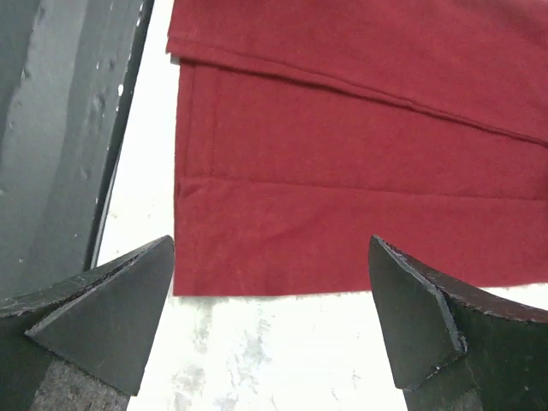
1. Camera-to-spot at pixel (x=302, y=229) range?
25.4 centimetres
2. Checking: how far is the spot at pixel (x=151, y=289) from the spot at pixel (x=95, y=216)?
13.3 centimetres
3. which one is more distant the spot at pixel (x=95, y=216) or the spot at pixel (x=151, y=289)
The spot at pixel (x=95, y=216)
4. Work out how far the spot at pixel (x=135, y=335) is from the camera's viewpoint.
11.2 centimetres
5. What distance separates the spot at pixel (x=135, y=335) from the spot at pixel (x=399, y=21)?
29.4 centimetres
6. what depth is the spot at pixel (x=399, y=21) at
27.7 centimetres
7. Please tell me the depth of the spot at pixel (x=455, y=256) as seen from the camera.
27.3 centimetres
8. Along the viewing direction, how far away is the spot at pixel (x=104, y=217)?
23.1 centimetres
